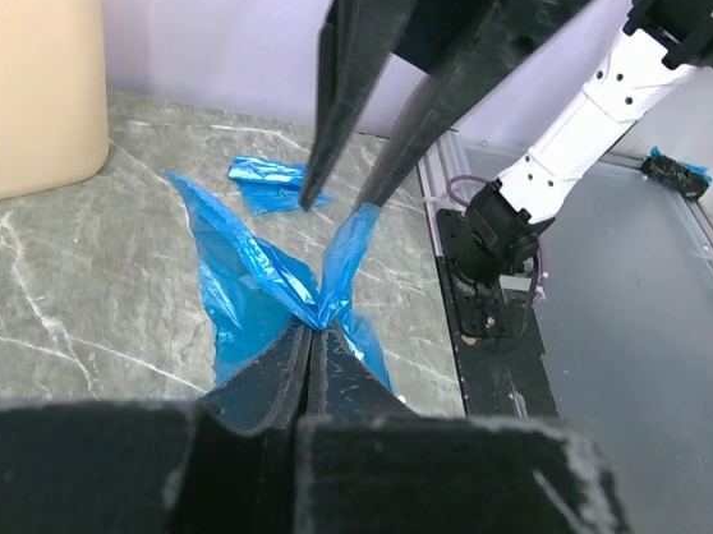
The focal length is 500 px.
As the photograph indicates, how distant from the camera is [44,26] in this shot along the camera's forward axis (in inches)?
16.06

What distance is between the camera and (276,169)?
659mm

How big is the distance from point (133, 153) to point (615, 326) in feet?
2.242

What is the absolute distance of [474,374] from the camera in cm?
58.4

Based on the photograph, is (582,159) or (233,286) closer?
(233,286)

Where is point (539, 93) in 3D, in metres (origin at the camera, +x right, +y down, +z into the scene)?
(0.293, -0.277, 0.805)

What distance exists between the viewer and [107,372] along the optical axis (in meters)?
0.465

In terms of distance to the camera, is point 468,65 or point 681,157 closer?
point 468,65

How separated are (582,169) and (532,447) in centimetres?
52.6

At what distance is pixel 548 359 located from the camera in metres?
0.629

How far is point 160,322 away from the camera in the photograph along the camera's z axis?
1.670ft

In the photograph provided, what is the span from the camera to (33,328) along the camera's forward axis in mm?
467

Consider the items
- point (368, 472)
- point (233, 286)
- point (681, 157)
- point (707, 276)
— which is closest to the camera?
point (368, 472)

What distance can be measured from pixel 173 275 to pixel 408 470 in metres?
0.552

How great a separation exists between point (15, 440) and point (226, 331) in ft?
0.404

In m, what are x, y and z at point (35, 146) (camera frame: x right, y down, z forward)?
(-0.332, -0.125, 0.499)

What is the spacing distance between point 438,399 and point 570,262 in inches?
13.13

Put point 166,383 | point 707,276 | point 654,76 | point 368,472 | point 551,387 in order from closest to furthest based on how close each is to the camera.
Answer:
point 368,472, point 654,76, point 166,383, point 551,387, point 707,276

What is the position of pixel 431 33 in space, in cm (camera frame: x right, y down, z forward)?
(2.7, -8.5, 18.1)

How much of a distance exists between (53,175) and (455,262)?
0.494 meters

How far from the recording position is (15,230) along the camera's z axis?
0.518 meters

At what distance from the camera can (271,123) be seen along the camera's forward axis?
737mm

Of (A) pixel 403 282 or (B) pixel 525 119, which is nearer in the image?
(A) pixel 403 282
